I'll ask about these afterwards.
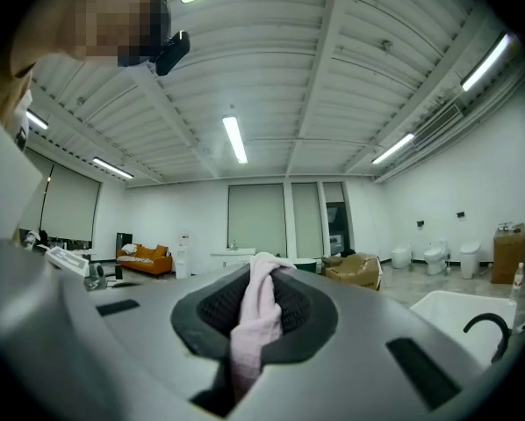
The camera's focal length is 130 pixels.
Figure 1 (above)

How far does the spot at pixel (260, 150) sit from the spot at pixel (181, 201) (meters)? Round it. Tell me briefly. About 2.6 m apart.
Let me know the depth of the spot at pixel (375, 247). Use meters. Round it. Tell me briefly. 3.0 m or so.
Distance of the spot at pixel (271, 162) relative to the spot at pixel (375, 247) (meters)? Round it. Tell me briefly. Approximately 3.7 m.
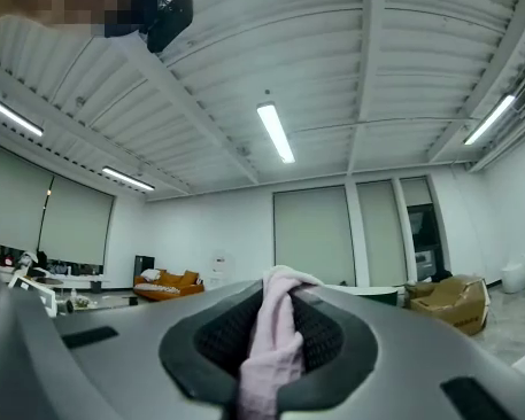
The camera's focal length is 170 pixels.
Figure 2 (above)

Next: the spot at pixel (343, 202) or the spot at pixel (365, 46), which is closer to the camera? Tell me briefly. The spot at pixel (365, 46) is in front.
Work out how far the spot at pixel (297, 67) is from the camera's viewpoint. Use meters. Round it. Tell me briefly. Looks like 1.3 m.
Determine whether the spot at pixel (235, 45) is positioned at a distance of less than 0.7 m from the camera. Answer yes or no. No
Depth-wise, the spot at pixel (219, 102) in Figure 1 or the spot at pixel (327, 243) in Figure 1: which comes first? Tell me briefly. The spot at pixel (219, 102) in Figure 1 is closest.
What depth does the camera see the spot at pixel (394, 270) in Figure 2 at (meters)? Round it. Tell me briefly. The camera is 2.6 m from the spot at pixel (394, 270) in Figure 2.
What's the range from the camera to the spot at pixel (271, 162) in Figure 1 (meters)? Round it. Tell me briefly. Depth: 3.0 m.
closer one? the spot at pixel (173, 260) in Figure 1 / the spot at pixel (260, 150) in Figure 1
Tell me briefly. The nearer one is the spot at pixel (260, 150) in Figure 1.
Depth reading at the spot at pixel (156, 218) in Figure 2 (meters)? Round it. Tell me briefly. The spot at pixel (156, 218) in Figure 2 sits about 4.6 m away.
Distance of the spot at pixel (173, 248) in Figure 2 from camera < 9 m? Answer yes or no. Yes
